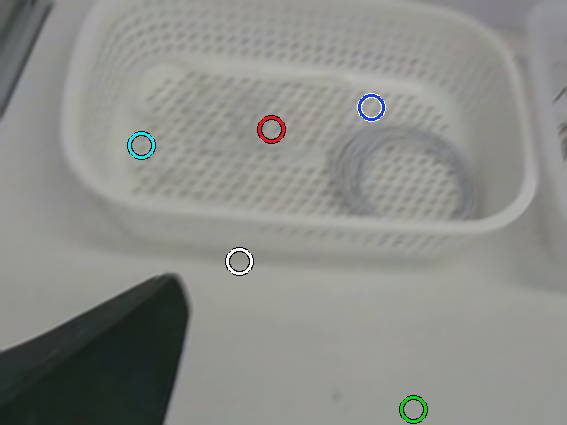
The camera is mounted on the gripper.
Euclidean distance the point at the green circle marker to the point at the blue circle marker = 291mm
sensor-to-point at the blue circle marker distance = 731mm
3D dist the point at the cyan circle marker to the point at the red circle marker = 110mm
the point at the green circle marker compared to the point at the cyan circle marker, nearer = the point at the green circle marker
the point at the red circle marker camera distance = 703mm
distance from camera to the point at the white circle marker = 629mm
